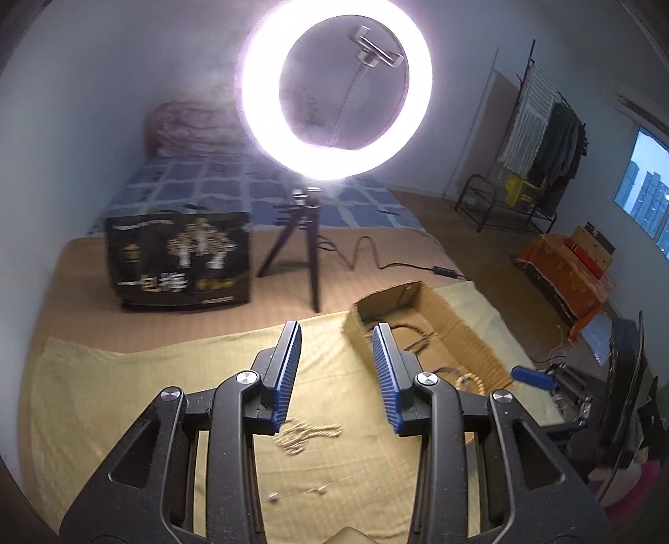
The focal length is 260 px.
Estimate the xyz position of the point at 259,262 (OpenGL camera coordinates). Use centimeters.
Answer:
(-15.1, 0.5, -49.5)

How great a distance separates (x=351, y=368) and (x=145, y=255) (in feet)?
1.134

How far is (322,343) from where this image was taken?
38.0cm

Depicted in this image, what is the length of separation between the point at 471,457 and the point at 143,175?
1.182 meters

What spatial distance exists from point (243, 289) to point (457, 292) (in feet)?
1.503

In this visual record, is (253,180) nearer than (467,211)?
Yes

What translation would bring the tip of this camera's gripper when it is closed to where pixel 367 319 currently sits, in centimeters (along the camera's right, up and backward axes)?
(5.4, -5.6, -29.2)

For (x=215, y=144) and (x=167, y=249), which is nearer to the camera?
(x=167, y=249)

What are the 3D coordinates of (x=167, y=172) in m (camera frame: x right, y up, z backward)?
(-0.614, 0.339, -0.755)

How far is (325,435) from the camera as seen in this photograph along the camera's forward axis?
0.270 metres

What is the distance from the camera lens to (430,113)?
5.223 feet

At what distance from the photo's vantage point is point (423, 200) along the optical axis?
1.988 meters

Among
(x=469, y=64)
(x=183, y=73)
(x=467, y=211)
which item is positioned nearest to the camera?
(x=183, y=73)

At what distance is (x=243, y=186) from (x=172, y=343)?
0.579 meters

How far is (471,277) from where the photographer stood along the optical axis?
49.68 inches

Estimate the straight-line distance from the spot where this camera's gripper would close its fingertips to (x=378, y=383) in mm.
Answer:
261

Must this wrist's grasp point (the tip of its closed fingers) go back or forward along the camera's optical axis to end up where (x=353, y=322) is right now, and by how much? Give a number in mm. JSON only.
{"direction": "forward", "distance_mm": 229}

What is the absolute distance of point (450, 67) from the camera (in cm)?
133.9

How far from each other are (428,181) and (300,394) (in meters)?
2.095

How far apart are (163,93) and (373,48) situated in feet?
3.258

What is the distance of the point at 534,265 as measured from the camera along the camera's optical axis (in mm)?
1375

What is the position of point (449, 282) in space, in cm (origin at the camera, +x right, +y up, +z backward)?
(27.5, -4.2, -58.1)

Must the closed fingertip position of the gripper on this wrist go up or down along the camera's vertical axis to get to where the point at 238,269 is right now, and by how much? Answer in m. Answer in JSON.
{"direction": "up", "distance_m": 0.027}

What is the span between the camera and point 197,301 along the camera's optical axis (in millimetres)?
357

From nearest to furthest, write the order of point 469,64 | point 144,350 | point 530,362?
point 144,350
point 530,362
point 469,64

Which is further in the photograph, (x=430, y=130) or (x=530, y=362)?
(x=430, y=130)

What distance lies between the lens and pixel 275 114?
23.8cm
